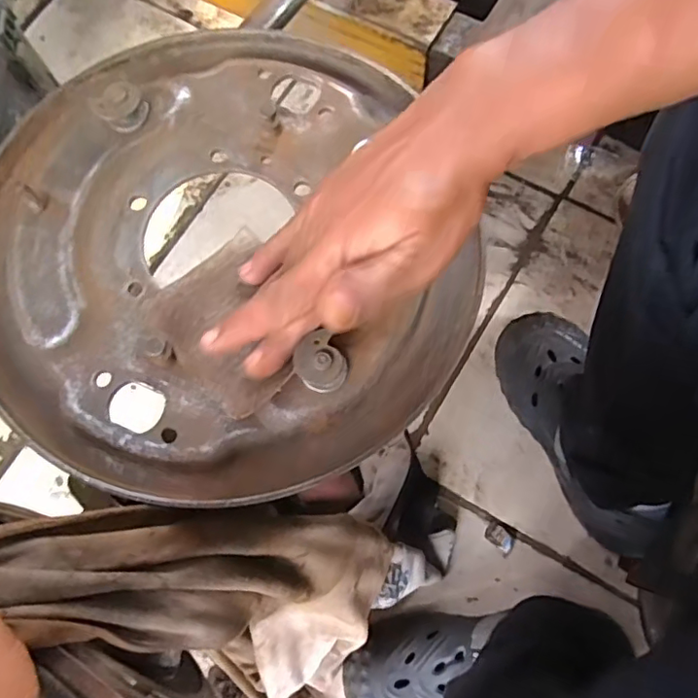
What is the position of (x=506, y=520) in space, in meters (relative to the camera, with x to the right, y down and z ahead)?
(0.177, 0.194, 0.626)

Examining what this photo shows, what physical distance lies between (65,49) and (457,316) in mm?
779

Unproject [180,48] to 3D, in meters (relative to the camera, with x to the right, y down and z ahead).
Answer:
(-0.111, -0.197, 0.398)

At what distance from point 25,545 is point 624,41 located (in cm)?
35.0

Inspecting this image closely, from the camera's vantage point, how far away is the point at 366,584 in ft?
1.460

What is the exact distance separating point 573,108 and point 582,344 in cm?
41.3

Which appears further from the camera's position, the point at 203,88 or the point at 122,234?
the point at 203,88

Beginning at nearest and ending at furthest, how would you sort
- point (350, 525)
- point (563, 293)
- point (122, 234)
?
1. point (122, 234)
2. point (350, 525)
3. point (563, 293)

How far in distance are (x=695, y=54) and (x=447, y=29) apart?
439 mm

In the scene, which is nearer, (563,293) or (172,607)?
(172,607)

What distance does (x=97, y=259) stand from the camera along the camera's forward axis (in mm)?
339

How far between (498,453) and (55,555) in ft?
1.616

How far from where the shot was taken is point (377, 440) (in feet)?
1.034

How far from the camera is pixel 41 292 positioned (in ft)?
1.071

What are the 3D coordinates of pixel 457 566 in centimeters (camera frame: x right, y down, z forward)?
(11.9, 23.9, 60.8)

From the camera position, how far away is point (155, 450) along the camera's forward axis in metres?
0.302

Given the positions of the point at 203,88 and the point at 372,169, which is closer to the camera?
the point at 372,169

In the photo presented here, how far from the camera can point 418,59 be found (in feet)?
2.128

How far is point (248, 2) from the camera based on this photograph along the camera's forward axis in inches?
28.22

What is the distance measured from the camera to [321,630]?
0.459 meters

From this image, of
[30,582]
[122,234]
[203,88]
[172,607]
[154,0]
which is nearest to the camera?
[30,582]

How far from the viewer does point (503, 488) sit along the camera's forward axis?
63.5cm

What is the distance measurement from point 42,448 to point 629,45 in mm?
343
